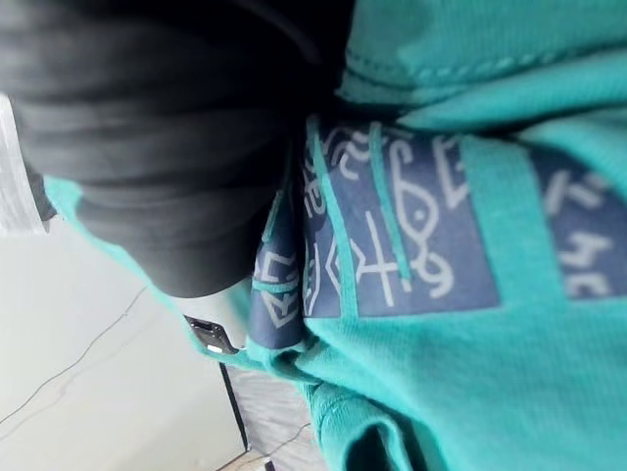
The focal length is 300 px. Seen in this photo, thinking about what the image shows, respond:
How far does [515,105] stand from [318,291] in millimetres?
47

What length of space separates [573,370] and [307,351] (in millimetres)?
56

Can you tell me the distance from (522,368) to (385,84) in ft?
0.169

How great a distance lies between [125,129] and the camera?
0.051 meters

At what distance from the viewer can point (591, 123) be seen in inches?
1.44

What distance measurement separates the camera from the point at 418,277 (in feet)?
0.165

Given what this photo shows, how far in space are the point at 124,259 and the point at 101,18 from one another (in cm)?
5.8

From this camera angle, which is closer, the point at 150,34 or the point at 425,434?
the point at 150,34

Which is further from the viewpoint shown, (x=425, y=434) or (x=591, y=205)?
(x=425, y=434)

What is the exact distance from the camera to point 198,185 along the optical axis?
0.061 meters

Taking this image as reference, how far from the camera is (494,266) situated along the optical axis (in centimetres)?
4.4

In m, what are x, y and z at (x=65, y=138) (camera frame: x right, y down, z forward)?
(-0.044, -0.020, 0.054)

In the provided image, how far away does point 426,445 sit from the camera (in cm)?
6.6

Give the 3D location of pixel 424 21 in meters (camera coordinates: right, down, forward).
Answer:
(0.018, -0.034, 0.044)

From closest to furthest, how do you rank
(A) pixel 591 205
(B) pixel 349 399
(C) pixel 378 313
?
1. (A) pixel 591 205
2. (C) pixel 378 313
3. (B) pixel 349 399

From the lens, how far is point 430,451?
6.5 cm

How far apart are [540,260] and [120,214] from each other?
77 mm

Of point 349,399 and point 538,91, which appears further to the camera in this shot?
point 349,399

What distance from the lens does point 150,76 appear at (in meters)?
0.047

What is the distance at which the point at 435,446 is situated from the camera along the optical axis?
6.5 cm

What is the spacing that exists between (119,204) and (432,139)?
0.207ft

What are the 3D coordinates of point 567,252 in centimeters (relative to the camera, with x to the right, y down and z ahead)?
(3.4, 0.1, 3.8)

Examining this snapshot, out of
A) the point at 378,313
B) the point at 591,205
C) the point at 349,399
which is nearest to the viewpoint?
the point at 591,205
